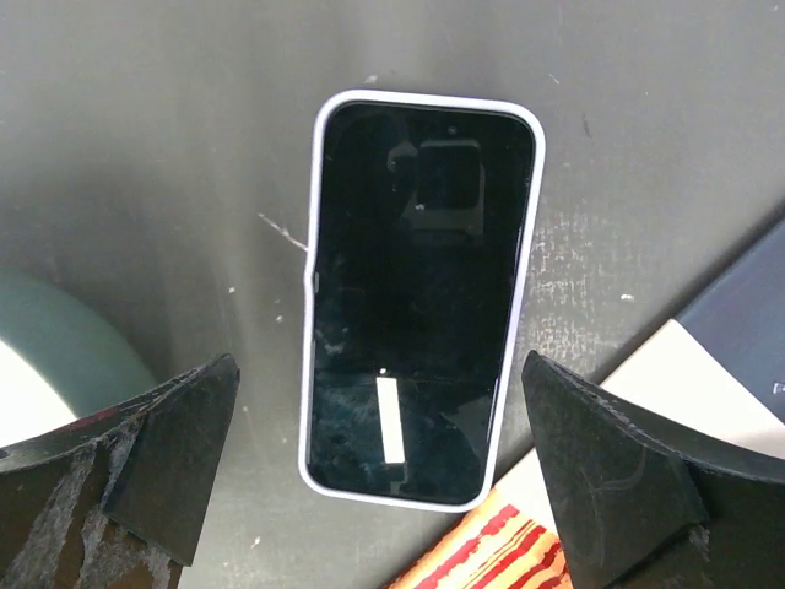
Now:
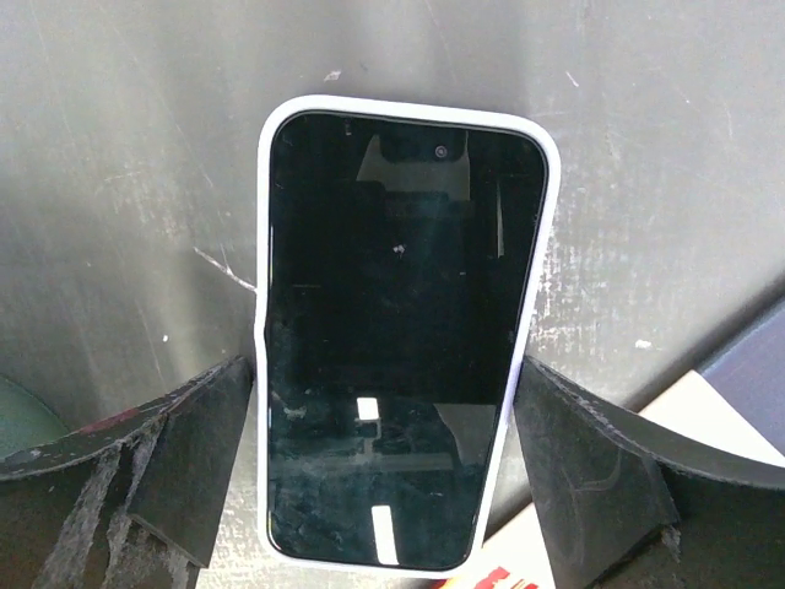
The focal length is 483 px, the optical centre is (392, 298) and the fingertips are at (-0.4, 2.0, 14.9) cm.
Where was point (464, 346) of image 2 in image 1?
[472, 291]
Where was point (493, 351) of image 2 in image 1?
[497, 297]
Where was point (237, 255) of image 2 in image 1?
[293, 220]
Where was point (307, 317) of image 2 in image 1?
[347, 265]
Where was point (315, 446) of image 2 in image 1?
[350, 380]
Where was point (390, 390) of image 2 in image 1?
[413, 330]
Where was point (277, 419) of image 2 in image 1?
[320, 354]
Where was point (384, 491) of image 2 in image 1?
[407, 423]
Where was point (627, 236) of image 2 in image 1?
[607, 203]
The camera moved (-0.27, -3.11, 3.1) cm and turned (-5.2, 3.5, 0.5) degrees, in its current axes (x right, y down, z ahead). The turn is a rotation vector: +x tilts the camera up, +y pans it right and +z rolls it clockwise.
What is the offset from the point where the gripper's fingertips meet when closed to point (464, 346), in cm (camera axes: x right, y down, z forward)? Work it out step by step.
In image 1: (472, 291)
Lens distortion: small
Without the rotation = (472, 291) rotated by (5.2, -3.5, -0.5) degrees = (442, 247)
Shift in y = 247 − 346 = -99 px
Pixels from centre = 247 − 298 = -51 px
Depth = (focal length × move down − pixels from centre × move ahead) / shift = (483 × (-3.11) − (-51) × 3.1) / (-99) = (-1502.13 − (-158.1)) / (-99) = -1344.03 / (-99) = 13.6 cm
Right of the camera = (x − centre x) × depth / focal length = (464 − 392) × 13.6 / 483 = 2.0 cm
Down from the camera = (y − centre y) × depth / focal length = (346 − 298) × 13.6 / 483 = 1.4 cm
Offset = (right, down, depth) − fingertips = (2.0, 1.4, 13.6) − (-0.4, 2.0, 14.9) = (2.4, -0.6, -1.3) cm
Would closing now pinch that exact spot? maybe
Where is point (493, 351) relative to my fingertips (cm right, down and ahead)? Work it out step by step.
In image 1: (497, 297)
Lens distortion: small
Without the rotation = (497, 297) rotated by (5.2, -3.5, -0.5) degrees = (467, 252)
Shift in y = 252 − 351 = -99 px
Pixels from centre = 252 − 298 = -46 px
Depth = (focal length × move down − pixels from centre × move ahead) / shift = (483 × (-3.11) − (-46) × 3.1) / (-99) = (-1502.13 − (-142.6)) / (-99) = -1359.53 / (-99) = 13.7 cm
Right of the camera = (x − centre x) × depth / focal length = (493 − 392) × 13.7 / 483 = 2.9 cm
Down from the camera = (y − centre y) × depth / focal length = (351 − 298) × 13.7 / 483 = 1.5 cm
Offset = (right, down, depth) − fingertips = (2.9, 1.5, 13.7) − (-0.4, 2.0, 14.9) = (3.3, -0.5, -1.2) cm
Would closing now pinch that exact spot? maybe
